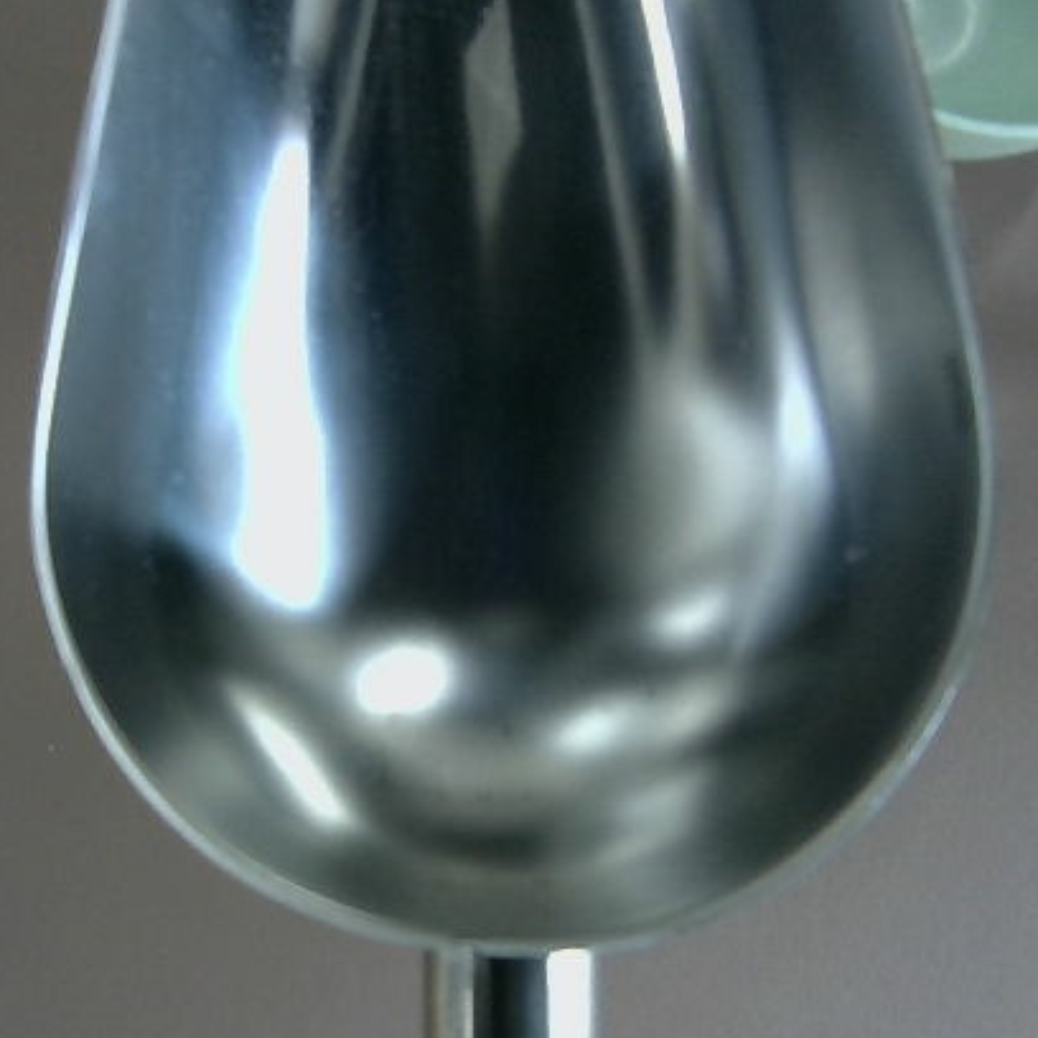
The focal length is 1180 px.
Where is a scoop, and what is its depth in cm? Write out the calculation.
Pixel: (512, 502)
Opposite edges: (47, 597), (973, 597)
Size in the image = 973 - 47 = 926 px
Actual size ~ 12.9 cm
Depth = focal length * actual size / size in the image = 1180 * 12.9 / 926 = 16.4 cm
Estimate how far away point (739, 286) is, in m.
0.181
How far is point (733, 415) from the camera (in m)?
0.177
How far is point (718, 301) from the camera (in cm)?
18.0
